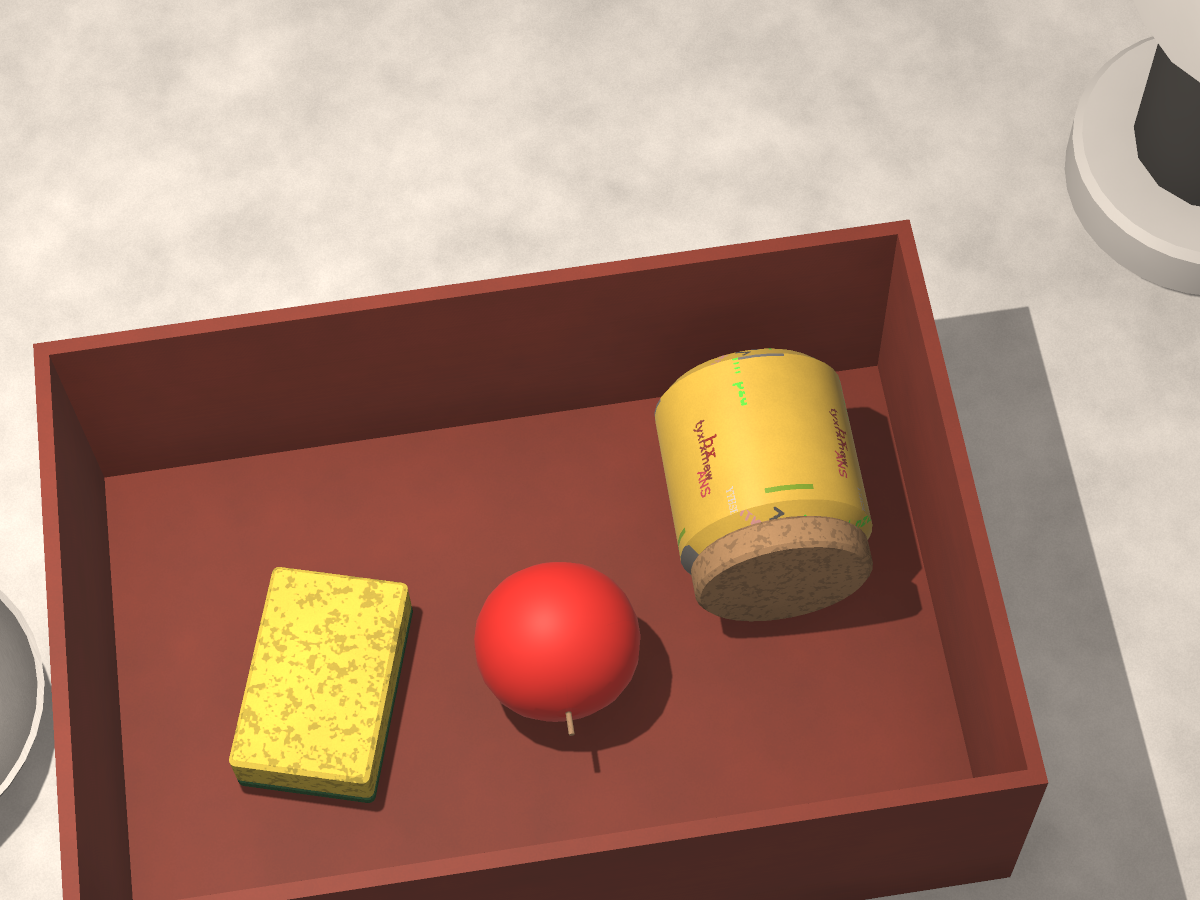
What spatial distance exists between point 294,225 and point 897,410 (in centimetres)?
31.3

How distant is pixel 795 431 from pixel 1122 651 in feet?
0.603

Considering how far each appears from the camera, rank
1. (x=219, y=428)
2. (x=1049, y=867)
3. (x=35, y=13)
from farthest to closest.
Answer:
(x=35, y=13) → (x=219, y=428) → (x=1049, y=867)

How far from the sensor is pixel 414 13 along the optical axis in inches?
50.53

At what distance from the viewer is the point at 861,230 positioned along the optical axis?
42.37 inches

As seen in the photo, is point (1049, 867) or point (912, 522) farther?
point (912, 522)

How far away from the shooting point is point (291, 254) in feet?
3.998

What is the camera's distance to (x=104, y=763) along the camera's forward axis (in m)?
1.047

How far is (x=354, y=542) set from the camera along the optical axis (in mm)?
1143

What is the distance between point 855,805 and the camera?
958 millimetres

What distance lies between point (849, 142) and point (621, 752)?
1.121 feet

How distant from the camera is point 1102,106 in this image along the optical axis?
1.205m

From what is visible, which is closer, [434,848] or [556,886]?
[556,886]

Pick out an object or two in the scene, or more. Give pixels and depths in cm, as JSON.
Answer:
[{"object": "jar", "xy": [764, 485], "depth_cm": 105.7}]

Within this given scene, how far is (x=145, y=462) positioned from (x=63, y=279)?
119mm

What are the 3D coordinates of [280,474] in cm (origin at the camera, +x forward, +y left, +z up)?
(116.0, 14.9, -1.1)

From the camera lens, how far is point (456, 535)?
114.4cm

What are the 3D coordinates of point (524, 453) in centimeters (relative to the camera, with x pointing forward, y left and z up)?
(116.2, 3.5, -0.2)
